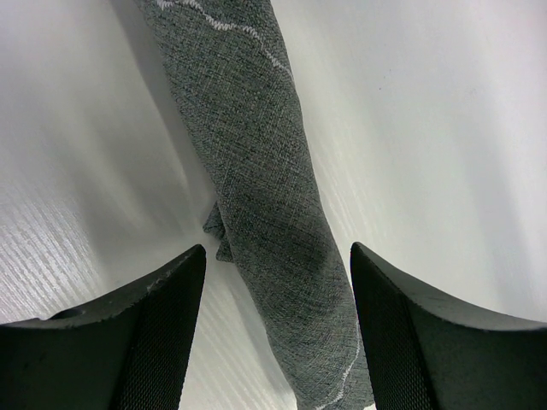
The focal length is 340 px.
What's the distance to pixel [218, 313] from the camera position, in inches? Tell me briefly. Pixel [218, 313] is at a depth of 6.7 in.
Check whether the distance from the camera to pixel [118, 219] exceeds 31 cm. nope
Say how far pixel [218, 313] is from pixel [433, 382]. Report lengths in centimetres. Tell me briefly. The distance of pixel [218, 313] from pixel [433, 382] is about 11.8 cm.
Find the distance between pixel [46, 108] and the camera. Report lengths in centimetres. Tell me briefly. The distance from the camera to pixel [46, 108] is 13.1 cm.
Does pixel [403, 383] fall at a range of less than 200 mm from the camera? yep
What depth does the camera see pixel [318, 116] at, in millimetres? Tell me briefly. Looking through the camera, pixel [318, 116] is about 181 mm away.
